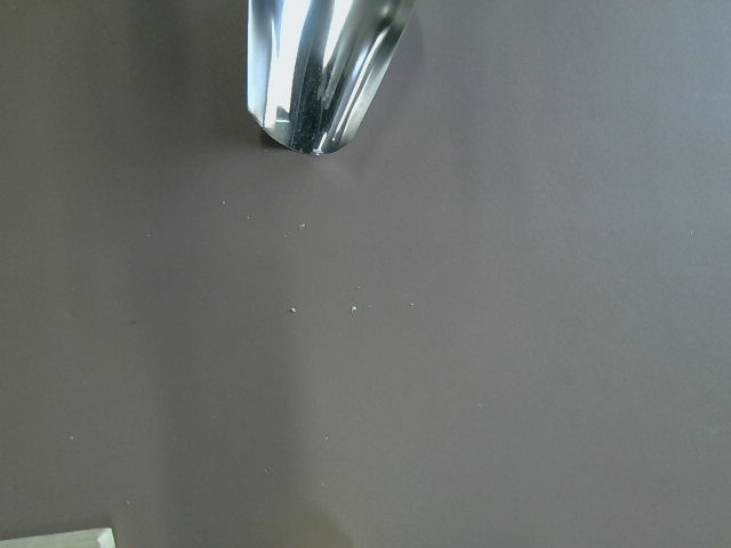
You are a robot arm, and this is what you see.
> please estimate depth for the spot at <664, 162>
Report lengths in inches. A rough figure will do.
13 inches, roughly.
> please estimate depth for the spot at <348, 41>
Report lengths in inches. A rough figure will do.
13 inches, roughly.
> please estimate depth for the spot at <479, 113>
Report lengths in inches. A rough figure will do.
13 inches, roughly.
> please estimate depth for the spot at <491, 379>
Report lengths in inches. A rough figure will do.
14 inches, roughly.
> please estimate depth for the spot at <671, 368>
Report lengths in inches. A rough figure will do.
13 inches, roughly.
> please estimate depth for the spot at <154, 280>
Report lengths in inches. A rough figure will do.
14 inches, roughly.
